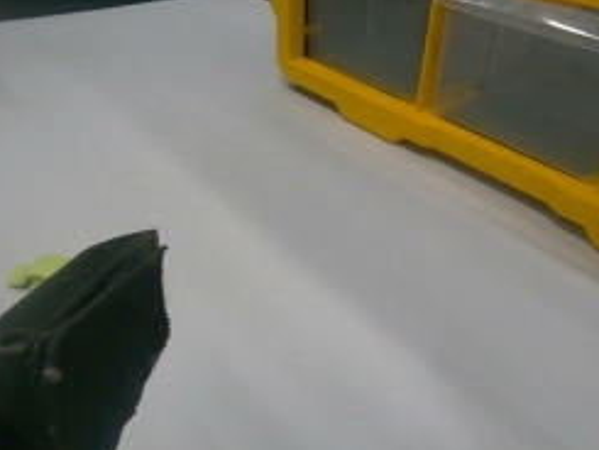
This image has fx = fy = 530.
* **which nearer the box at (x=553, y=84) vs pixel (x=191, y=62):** box at (x=553, y=84)
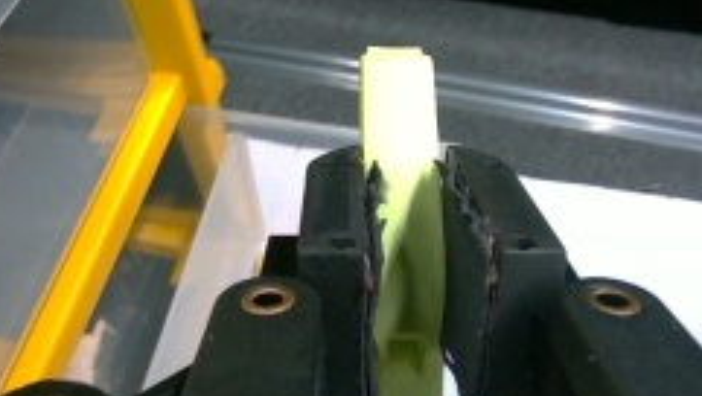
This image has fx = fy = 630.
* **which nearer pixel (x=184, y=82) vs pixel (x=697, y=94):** pixel (x=184, y=82)
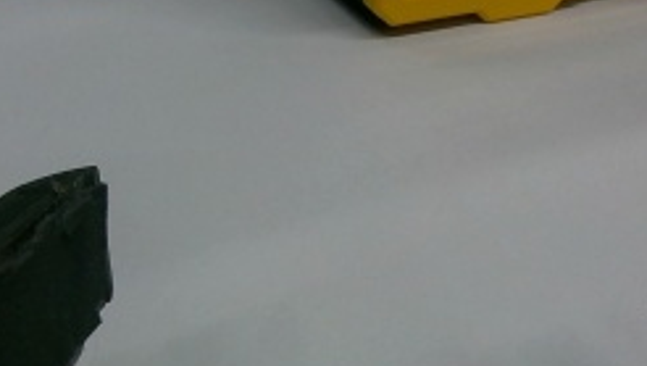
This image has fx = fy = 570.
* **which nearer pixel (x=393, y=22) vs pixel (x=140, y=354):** pixel (x=140, y=354)
